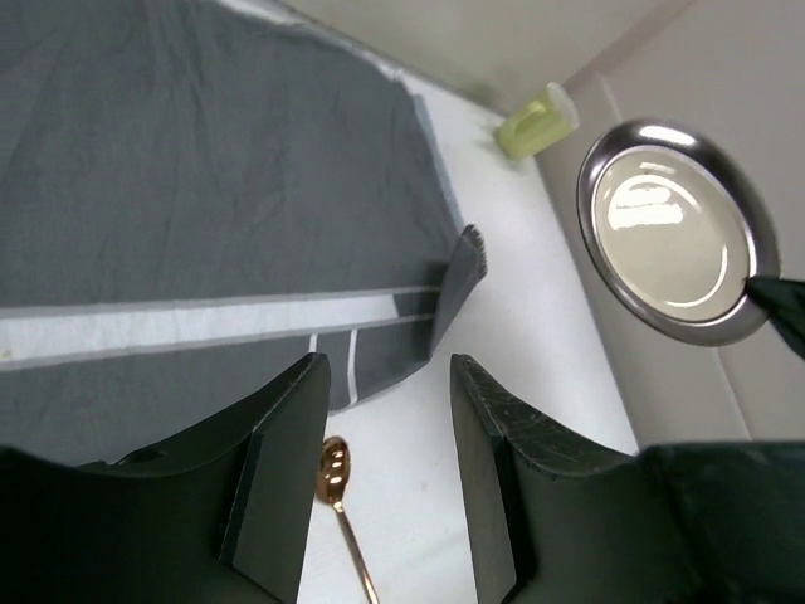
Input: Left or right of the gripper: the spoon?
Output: Left.
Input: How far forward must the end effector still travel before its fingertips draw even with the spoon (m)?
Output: 0.064 meters.
